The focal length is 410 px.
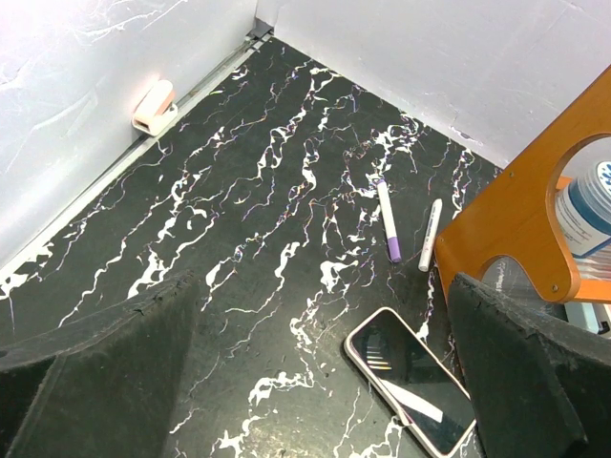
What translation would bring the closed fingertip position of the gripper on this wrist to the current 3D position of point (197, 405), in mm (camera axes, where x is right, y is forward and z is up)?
(-100, 214, -134)

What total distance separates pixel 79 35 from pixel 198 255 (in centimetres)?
22.2

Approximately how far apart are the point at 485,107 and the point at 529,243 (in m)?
0.343

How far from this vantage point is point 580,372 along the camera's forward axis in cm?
6.9

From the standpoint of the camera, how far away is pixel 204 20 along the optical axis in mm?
539

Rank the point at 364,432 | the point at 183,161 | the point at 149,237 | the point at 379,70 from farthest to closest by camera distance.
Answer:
the point at 379,70
the point at 183,161
the point at 149,237
the point at 364,432

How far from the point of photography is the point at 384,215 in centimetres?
53.4

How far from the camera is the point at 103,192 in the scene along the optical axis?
448 mm

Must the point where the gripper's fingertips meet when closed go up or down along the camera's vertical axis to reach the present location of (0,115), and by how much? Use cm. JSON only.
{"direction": "up", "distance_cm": 10.6}

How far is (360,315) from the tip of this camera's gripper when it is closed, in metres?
0.317

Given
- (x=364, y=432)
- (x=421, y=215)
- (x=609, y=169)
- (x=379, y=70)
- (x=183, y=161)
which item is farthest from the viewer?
(x=379, y=70)

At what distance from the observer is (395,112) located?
0.667 meters

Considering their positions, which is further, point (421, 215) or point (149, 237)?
point (421, 215)

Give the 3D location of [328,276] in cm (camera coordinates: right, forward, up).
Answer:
(2.7, 46.8, -5.4)

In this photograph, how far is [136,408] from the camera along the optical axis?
4.02 inches

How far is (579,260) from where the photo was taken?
368mm

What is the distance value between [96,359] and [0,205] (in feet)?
1.210

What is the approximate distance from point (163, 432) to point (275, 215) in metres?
0.380

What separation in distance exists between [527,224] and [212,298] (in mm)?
314

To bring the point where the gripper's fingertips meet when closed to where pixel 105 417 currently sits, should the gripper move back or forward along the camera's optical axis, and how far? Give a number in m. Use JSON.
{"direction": "back", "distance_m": 0.061}

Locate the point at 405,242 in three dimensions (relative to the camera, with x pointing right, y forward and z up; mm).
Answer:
(129, 524, -18)

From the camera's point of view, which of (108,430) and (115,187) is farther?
(115,187)

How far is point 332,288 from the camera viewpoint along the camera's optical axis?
0.460 metres

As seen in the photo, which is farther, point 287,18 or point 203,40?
point 287,18

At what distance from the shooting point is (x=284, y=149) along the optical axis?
0.553 meters

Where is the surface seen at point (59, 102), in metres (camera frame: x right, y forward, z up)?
(-0.217, 0.377, 0.112)

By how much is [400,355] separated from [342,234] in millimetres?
158
